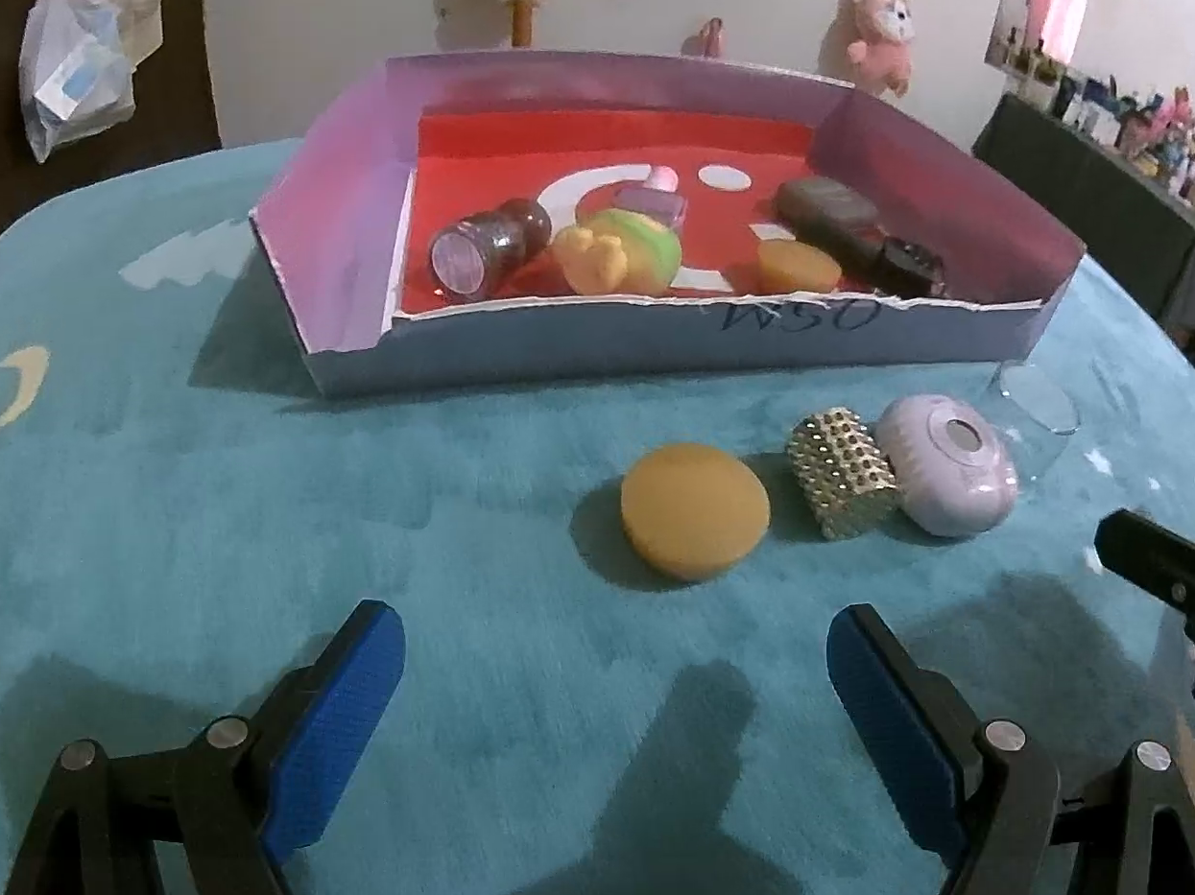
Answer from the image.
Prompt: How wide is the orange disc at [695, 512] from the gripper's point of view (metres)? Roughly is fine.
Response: 0.04

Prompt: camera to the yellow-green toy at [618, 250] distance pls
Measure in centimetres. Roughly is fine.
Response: 19

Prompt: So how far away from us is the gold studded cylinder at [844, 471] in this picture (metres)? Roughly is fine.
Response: 0.15

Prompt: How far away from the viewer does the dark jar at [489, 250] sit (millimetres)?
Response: 203

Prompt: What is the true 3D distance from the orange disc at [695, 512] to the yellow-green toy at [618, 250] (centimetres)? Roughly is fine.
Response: 10

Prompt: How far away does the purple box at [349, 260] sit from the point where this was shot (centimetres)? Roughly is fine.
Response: 21

